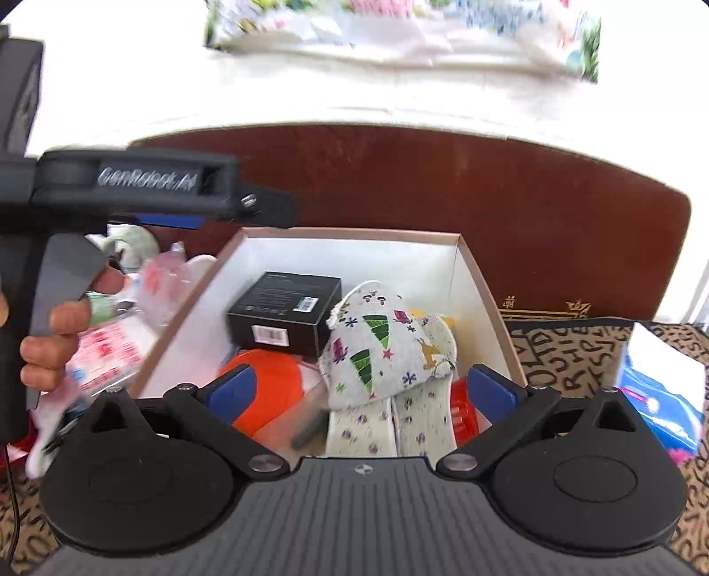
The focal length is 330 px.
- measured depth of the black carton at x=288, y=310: 33.6 centimeters
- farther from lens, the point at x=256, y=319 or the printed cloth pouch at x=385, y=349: The point at x=256, y=319
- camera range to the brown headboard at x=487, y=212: 37.4 centimeters
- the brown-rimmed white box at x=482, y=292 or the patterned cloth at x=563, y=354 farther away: The patterned cloth
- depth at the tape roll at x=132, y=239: 37.7 centimeters
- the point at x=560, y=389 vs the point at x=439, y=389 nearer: The point at x=439, y=389
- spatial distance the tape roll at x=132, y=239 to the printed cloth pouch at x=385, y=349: 37.4 centimeters
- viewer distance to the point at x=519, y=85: 31.3 centimeters
